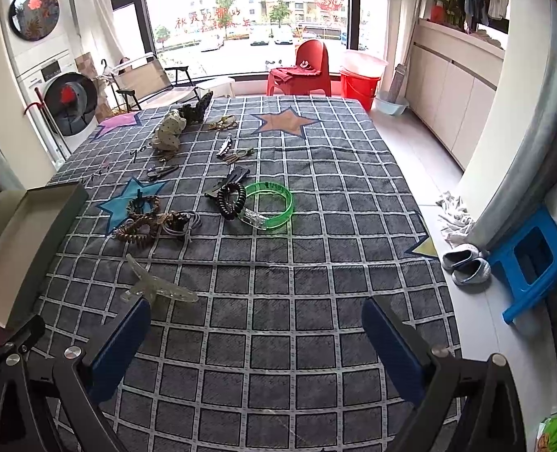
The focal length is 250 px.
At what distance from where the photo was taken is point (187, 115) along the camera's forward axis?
0.48m

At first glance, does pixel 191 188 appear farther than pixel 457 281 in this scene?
No

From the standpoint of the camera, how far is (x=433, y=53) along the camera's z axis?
1.20 m

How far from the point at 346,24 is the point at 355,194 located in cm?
206.1

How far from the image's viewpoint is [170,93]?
4.887ft

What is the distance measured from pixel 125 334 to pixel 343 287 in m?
0.23

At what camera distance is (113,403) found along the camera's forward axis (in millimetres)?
164

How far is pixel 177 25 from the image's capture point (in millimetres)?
1483

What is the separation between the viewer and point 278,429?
167mm

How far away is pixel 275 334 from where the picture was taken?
0.746 ft

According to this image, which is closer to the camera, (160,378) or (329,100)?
(160,378)

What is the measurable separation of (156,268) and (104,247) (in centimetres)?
10.1

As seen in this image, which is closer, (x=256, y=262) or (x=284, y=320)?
(x=284, y=320)

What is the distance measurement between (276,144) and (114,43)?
2.10m

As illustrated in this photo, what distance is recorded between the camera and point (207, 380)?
0.638ft

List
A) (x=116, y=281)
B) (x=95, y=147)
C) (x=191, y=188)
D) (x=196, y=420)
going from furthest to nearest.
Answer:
1. (x=95, y=147)
2. (x=191, y=188)
3. (x=116, y=281)
4. (x=196, y=420)

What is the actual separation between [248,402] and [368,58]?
208.2cm

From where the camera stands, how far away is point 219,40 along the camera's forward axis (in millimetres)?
1641

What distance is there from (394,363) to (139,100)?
1.89 metres

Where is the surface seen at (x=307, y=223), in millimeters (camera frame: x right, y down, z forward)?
(37, -3, 318)

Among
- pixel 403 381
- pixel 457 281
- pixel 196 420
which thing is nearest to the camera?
pixel 403 381

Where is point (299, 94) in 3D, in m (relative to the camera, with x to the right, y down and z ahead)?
(0.154, -0.876, 1.517)

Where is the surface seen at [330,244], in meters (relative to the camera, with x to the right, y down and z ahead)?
(0.063, 0.022, 0.296)
